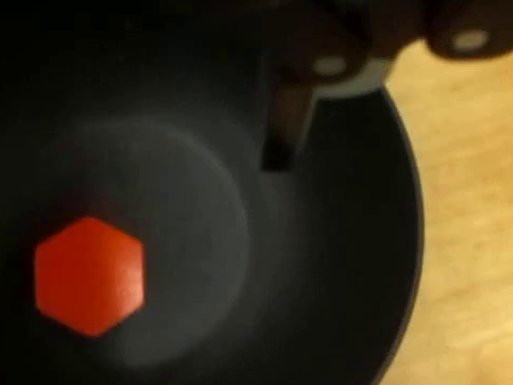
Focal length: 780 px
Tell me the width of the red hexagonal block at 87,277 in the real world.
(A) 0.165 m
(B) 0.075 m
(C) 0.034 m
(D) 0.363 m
(C)
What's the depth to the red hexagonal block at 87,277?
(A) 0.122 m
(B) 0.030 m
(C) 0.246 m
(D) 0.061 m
(C)
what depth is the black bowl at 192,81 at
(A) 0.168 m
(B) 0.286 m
(B)
